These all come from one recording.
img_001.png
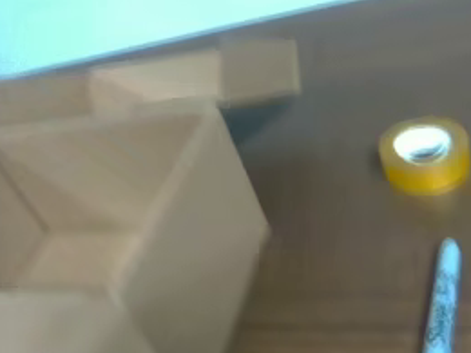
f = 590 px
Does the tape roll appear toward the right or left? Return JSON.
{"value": "right"}
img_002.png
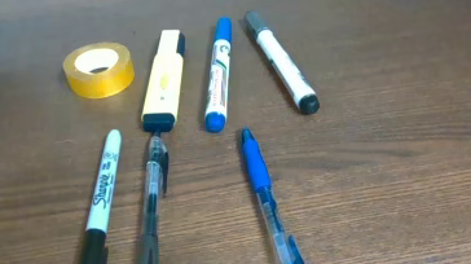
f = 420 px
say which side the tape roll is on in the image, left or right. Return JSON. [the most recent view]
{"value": "left"}
